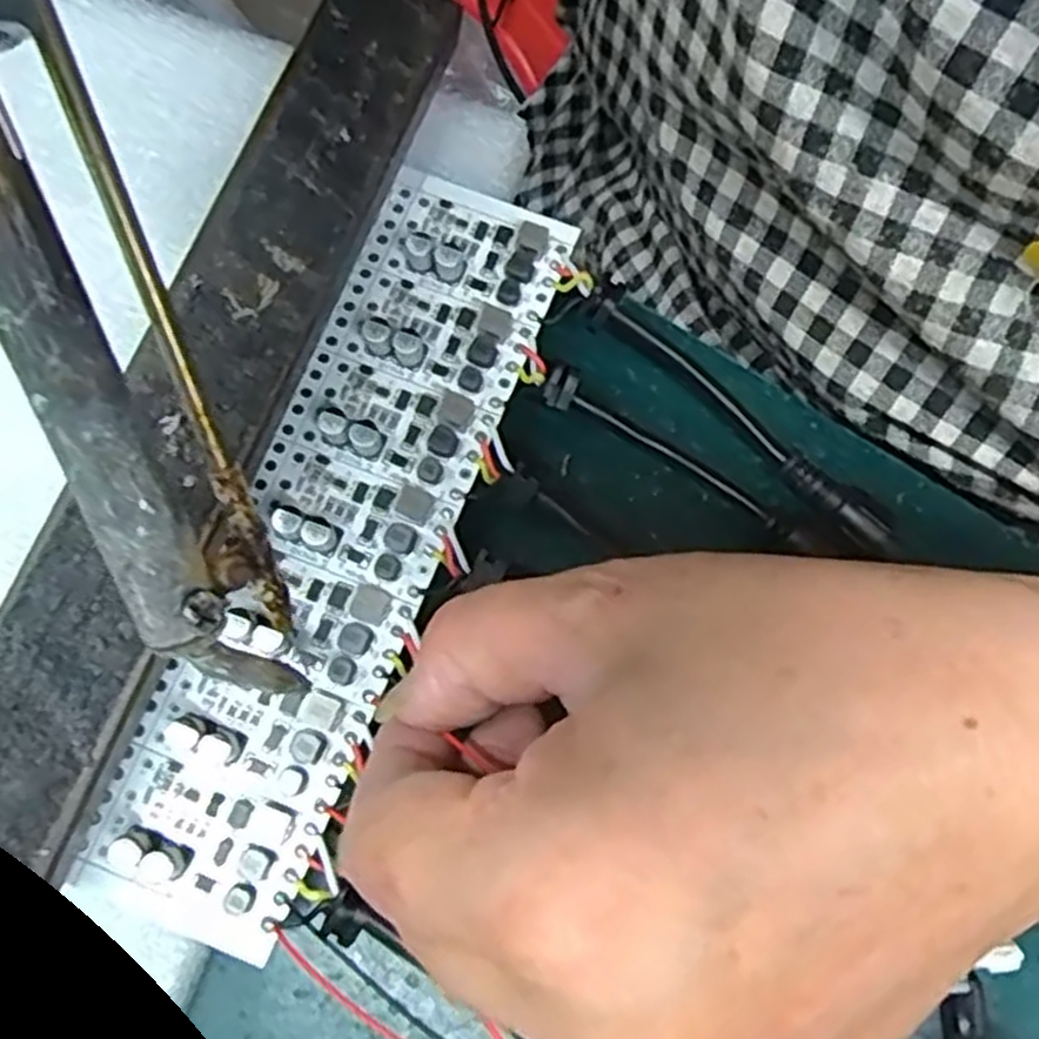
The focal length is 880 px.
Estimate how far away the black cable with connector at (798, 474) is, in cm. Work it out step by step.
Opposite edges: (550, 316), (871, 502)
Real size ≈ 8.6 cm
Size in pixels = √((871 - 550)² + (502 - 316)²) = 371 px
Depth = focal length · real size / size in pixels = 880 · 8.6 / 371 = 20.4 cm
